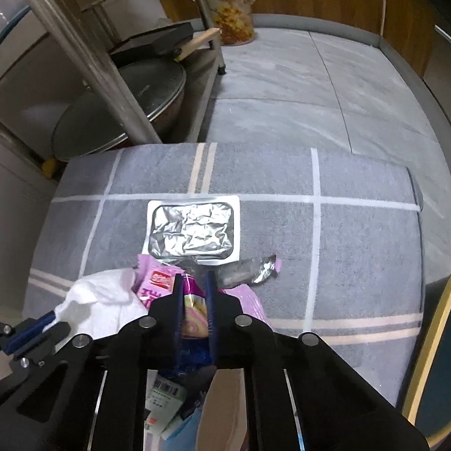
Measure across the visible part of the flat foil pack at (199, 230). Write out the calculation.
Actual size ≈ 9.5 cm
Edges: (147, 230), (239, 230)
Size in the image = 239 - 147 = 92 px
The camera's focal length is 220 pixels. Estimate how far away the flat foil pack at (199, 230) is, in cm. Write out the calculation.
Depth = focal length × actual size / size in the image = 220 × 9.5 / 92 = 22.7 cm
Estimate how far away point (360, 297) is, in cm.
14.7
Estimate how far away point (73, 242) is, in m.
0.252
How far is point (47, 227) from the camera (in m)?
0.279
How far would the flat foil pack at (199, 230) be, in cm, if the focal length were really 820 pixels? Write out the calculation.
Depth = focal length × actual size / size in the image = 820 × 9.5 / 92 = 84.7 cm
